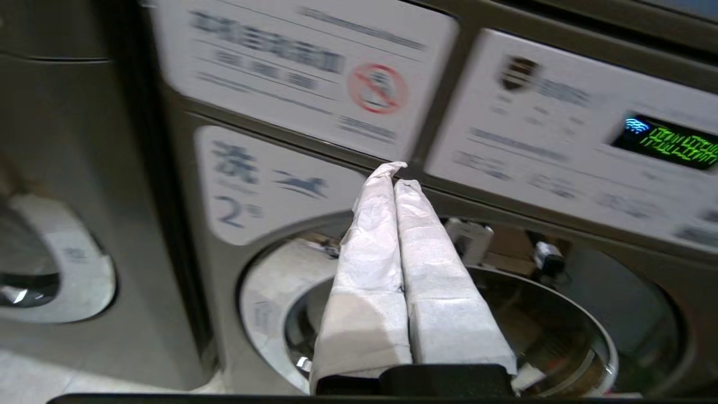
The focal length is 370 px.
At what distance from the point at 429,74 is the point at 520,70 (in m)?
0.06

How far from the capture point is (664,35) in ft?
0.65

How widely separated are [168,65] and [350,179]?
0.18 m

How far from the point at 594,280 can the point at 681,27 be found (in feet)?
0.71

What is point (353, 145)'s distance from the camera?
0.969ft

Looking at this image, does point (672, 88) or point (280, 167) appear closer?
point (672, 88)

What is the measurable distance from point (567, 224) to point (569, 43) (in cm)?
13.9

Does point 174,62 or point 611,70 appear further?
point 174,62

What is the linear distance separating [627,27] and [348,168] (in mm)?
203

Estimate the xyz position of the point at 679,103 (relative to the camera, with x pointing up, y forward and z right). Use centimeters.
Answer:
(6.0, 21.3, 18.7)

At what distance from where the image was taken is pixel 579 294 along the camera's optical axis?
34.9 centimetres

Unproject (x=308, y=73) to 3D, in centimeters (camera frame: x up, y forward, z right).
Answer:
(9.7, 26.8, -3.8)

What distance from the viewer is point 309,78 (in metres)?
0.27

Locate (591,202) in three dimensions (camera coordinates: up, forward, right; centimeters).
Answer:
(0.3, 26.8, 17.0)

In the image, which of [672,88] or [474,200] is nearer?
[672,88]

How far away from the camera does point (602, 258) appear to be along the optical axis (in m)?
0.30

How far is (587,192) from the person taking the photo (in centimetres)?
26.3

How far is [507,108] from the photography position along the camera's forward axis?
0.24 meters

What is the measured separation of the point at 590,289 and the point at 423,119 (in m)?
0.23

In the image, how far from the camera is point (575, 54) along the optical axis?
213mm

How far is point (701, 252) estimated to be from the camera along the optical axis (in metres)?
0.28
